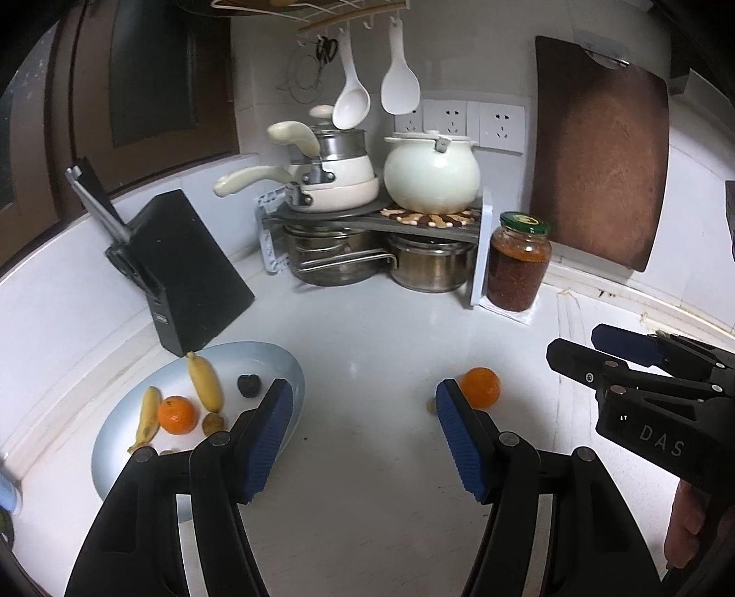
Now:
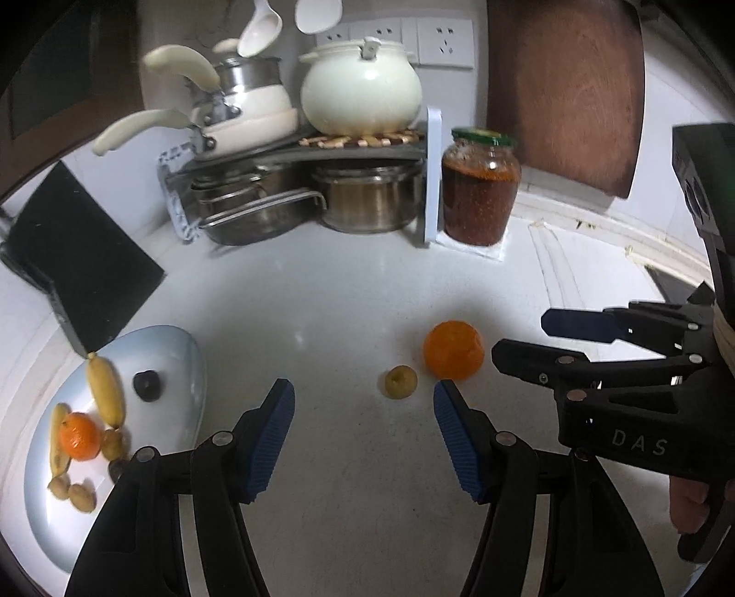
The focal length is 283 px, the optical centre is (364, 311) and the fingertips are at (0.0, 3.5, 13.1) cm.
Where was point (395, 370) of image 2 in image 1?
[430, 402]
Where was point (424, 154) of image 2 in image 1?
[477, 239]
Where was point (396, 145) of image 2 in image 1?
[457, 227]
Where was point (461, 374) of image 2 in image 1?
[481, 404]
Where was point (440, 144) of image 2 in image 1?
[490, 229]
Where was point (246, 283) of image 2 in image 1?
[321, 318]
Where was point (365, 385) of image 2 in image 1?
[405, 414]
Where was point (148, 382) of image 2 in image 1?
[253, 383]
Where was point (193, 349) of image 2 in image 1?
[295, 366]
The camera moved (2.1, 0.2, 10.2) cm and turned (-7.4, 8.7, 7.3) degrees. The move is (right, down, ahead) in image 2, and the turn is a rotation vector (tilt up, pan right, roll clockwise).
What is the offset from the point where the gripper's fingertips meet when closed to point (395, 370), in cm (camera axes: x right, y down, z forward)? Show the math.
Same point in image 1: (430, 402)
Lens distortion: too large to triangulate
Depth by eye ≈ 19.4 cm
Right of the camera = (x - centre x) · depth / focal length = (395 - 364) · 19.4 / 283 = 2.1 cm
Down from the camera = (y - centre y) · depth / focal length = (370 - 311) · 19.4 / 283 = 4.0 cm
Offset = (right, down, depth) - fingertips = (2.1, 4.0, 19.4) - (0.0, 3.5, 13.1) = (2.1, 0.5, 6.3) cm
Between the fingers? no
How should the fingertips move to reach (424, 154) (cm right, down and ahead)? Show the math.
Same point in image 1: (477, 239)
Lens distortion: too large to triangulate
Depth by eye ≈ 25.6 cm
Right of the camera ≈ 6.2 cm
Down from the camera ≈ -16.3 cm
Offset = (right, down, depth) - fingertips = (6.2, -16.3, 25.6) - (0.0, 3.5, 13.1) = (6.2, -19.8, 12.5) cm
Between the fingers? no
